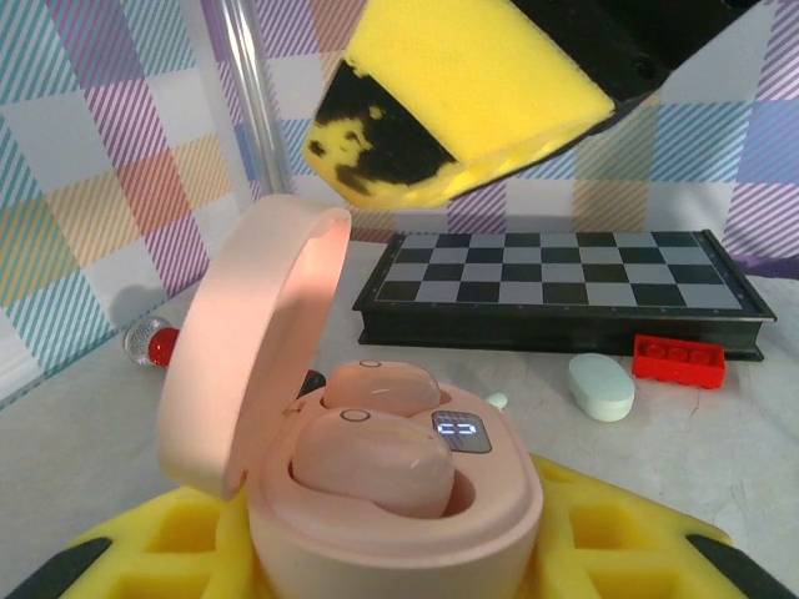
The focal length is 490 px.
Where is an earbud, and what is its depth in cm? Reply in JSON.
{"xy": [387, 461], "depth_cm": 5.8}
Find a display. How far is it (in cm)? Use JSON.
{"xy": [462, 429], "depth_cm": 7.7}
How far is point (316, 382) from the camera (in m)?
0.404
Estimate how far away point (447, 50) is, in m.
0.090
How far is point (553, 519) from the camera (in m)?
0.062
